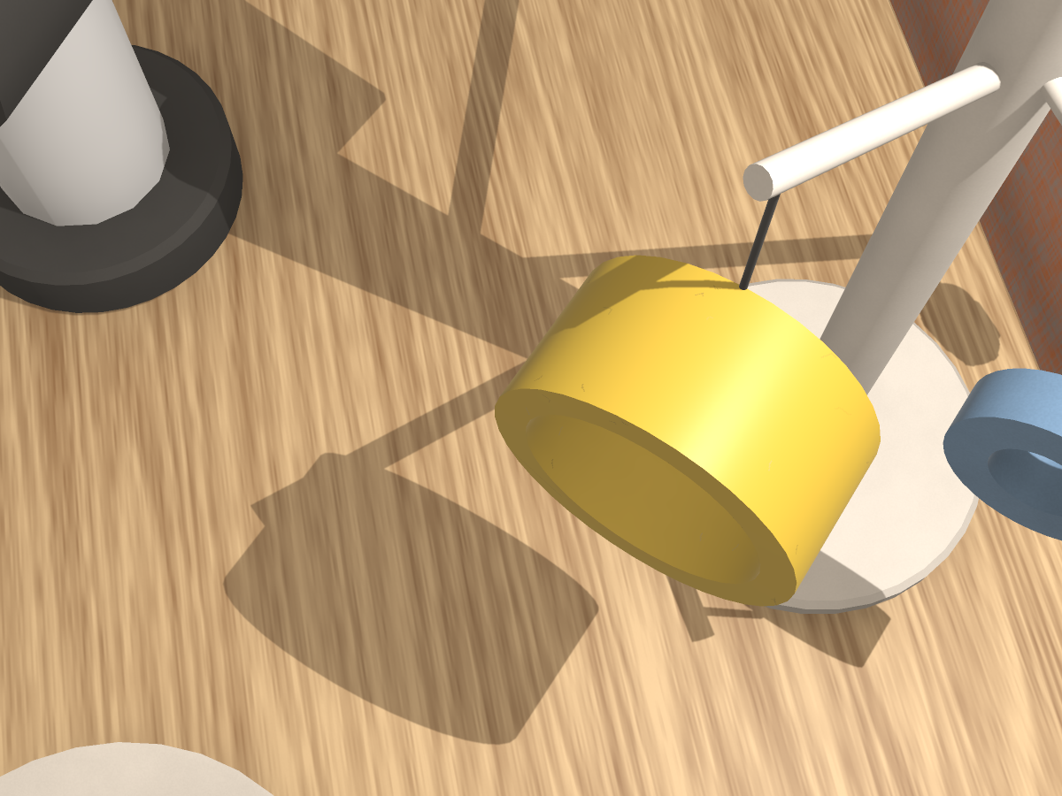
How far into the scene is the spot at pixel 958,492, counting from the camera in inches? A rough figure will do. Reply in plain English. Looks like 21 inches.
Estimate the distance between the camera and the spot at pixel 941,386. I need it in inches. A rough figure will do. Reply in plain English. Its depth is about 22 inches.
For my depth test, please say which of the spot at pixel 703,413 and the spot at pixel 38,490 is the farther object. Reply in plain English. It's the spot at pixel 38,490.
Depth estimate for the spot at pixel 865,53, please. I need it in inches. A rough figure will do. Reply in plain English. Roughly 26 inches.
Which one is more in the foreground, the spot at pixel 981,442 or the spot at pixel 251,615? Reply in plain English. The spot at pixel 981,442, it seems.
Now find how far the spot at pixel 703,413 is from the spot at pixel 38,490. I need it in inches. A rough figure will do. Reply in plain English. My estimate is 14 inches.
